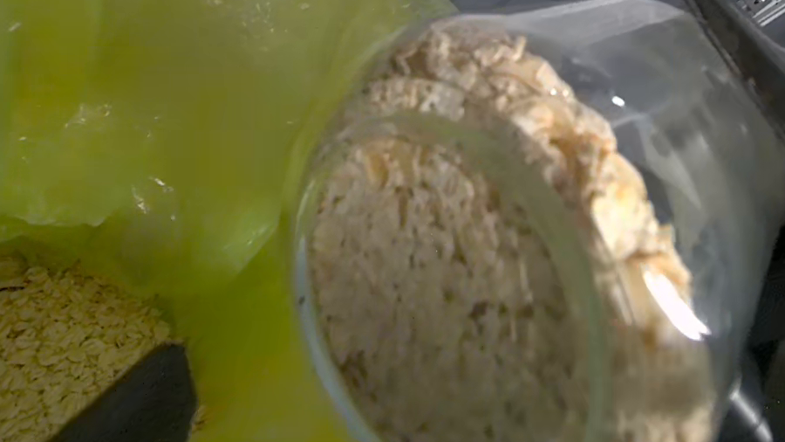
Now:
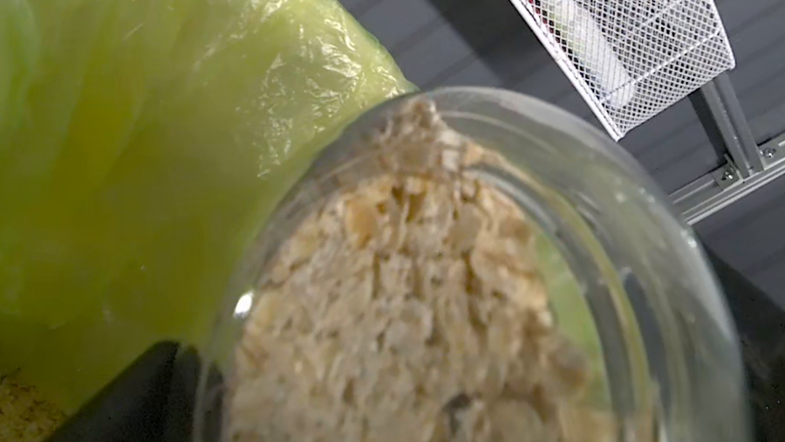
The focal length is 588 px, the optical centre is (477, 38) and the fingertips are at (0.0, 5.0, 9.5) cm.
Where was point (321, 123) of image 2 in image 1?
[303, 0]
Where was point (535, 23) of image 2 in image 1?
out of view
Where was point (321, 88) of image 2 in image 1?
out of view
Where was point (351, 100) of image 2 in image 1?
out of view
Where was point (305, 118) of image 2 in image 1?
out of view
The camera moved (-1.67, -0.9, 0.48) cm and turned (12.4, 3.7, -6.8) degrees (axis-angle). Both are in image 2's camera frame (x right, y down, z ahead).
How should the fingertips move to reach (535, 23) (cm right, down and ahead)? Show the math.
Match in image 1: out of view, so can't triangulate
Estimated depth ≈ 35.6 cm
Right of the camera = (x - centre x) * depth / focal length = (535 - 477) * 35.6 / 588 = 3.5 cm
Down from the camera = (y - centre y) * depth / focal length = (23 - 38) * 35.6 / 588 = -0.9 cm
Offset = (right, down, depth) - fingertips = (3.5, -0.9, 35.6) - (0.0, 5.0, 9.5) = (3.5, -5.9, 26.1) cm
Between the fingers? no
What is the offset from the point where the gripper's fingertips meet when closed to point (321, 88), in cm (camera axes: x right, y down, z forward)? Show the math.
Match in image 1: out of view, so can't triangulate
Estimated depth ≈ 26.4 cm
Right of the camera = (x - centre x) * depth / focal length = (321 - 477) * 26.4 / 588 = -7.0 cm
Down from the camera = (y - centre y) * depth / focal length = (88 - 38) * 26.4 / 588 = 2.2 cm
Offset = (right, down, depth) - fingertips = (-7.0, 2.2, 26.4) - (0.0, 5.0, 9.5) = (-7.0, -2.8, 16.9) cm
Between the fingers? no
